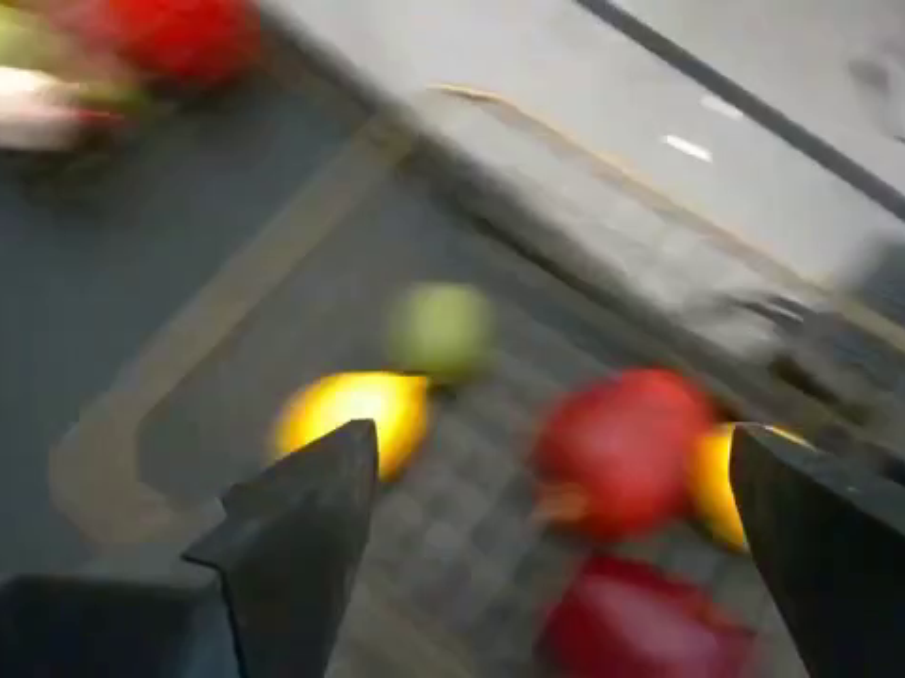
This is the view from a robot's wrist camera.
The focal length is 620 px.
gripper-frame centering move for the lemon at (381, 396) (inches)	2.8 to the left, 3.0 down
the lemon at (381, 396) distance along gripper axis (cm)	17.9
